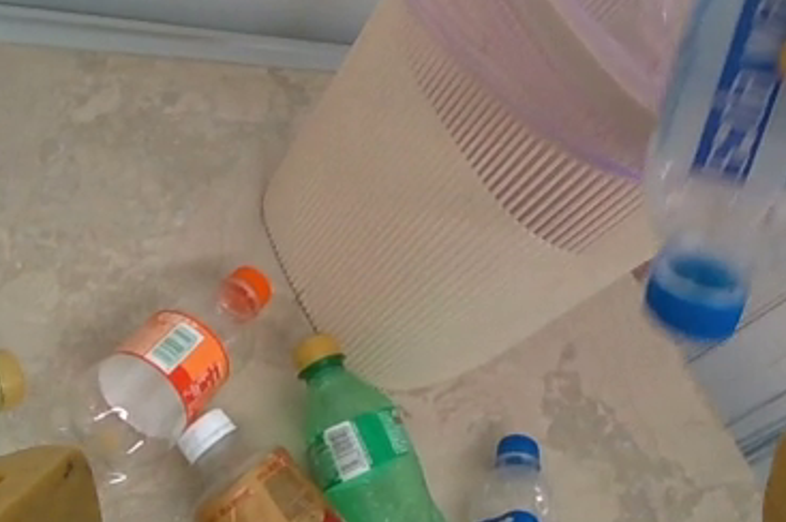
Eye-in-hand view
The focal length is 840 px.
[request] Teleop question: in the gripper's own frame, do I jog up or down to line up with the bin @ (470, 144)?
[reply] down
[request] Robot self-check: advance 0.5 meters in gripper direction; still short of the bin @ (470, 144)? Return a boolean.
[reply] false
